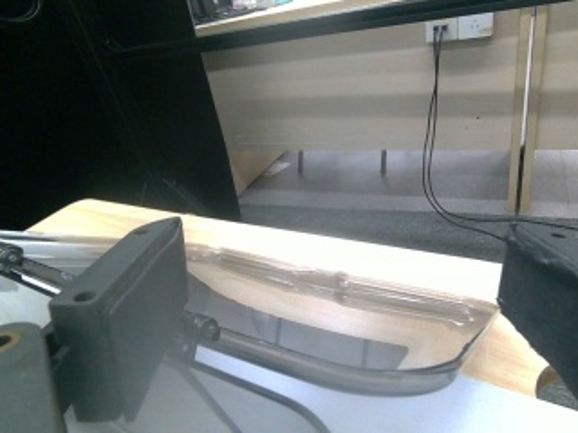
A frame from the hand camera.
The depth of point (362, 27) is 832 millimetres.
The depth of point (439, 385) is 169 millimetres.
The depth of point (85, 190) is 1390 millimetres.
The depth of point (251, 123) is 1568 millimetres.
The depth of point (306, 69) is 1327 millimetres.
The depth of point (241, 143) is 1662 millimetres.
